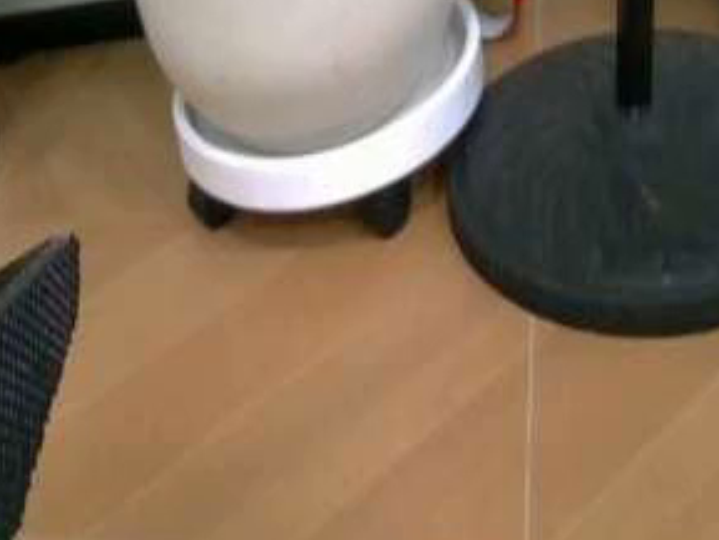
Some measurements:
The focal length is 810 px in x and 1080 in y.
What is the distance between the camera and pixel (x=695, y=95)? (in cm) Approximately 89.9 cm.
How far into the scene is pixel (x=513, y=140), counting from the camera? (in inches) Approximately 36.3 in.
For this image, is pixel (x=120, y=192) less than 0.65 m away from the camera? Nope.
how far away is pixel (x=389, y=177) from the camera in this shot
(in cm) Approximately 89.3 cm.
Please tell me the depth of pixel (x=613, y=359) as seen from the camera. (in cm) Approximately 76.5 cm.
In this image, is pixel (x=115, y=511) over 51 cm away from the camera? Yep.
